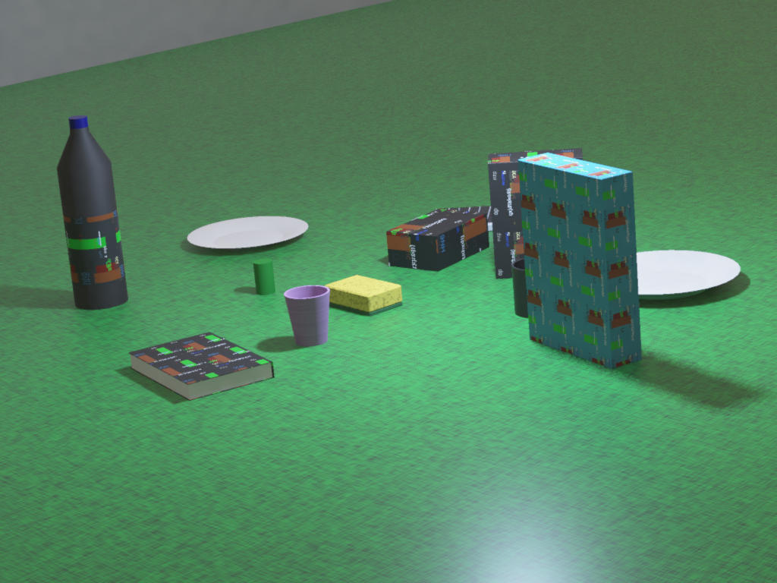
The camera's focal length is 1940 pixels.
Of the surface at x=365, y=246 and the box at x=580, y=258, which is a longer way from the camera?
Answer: the surface at x=365, y=246
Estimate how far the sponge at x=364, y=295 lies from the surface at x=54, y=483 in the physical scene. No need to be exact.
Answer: 0.7 meters
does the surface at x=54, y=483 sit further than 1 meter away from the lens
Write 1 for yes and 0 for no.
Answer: 1
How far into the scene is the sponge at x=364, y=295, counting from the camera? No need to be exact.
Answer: 3.0 meters
